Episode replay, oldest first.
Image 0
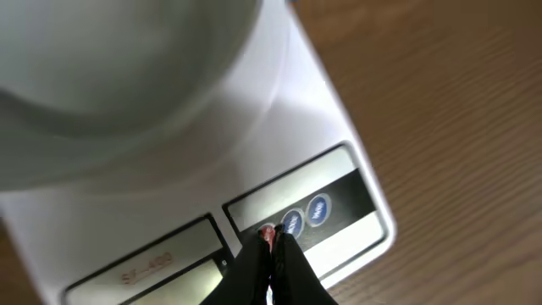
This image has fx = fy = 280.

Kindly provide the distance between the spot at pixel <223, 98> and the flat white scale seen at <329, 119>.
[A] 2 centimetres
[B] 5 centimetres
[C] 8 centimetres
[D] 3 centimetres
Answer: B
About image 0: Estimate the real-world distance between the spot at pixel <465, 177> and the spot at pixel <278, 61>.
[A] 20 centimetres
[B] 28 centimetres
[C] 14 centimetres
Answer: C
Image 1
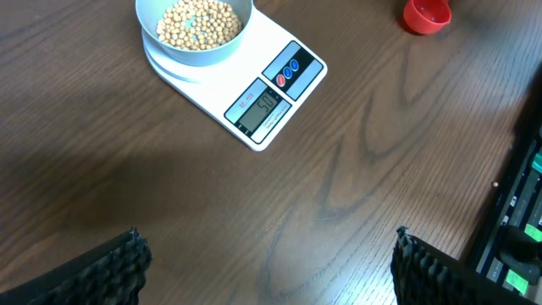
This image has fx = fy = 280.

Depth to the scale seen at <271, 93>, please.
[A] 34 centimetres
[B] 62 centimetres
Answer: A
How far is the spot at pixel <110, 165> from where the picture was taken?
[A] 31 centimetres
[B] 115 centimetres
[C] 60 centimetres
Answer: A
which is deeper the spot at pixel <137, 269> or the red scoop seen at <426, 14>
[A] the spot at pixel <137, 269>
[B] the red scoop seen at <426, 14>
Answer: B
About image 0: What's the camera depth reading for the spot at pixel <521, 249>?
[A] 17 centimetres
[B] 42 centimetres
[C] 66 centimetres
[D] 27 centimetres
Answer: A
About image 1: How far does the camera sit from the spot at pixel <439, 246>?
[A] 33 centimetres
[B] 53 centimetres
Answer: A
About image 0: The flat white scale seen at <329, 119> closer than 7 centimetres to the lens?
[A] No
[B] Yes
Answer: A
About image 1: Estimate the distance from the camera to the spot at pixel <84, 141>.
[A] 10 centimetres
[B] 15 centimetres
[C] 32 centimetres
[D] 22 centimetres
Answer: C
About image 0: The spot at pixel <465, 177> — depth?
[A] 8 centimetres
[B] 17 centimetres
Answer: B
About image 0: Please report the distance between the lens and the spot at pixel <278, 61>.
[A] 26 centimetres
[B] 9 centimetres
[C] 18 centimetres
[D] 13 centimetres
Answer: D
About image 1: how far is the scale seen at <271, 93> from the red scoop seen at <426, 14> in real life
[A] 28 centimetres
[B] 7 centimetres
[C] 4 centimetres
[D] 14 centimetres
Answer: A
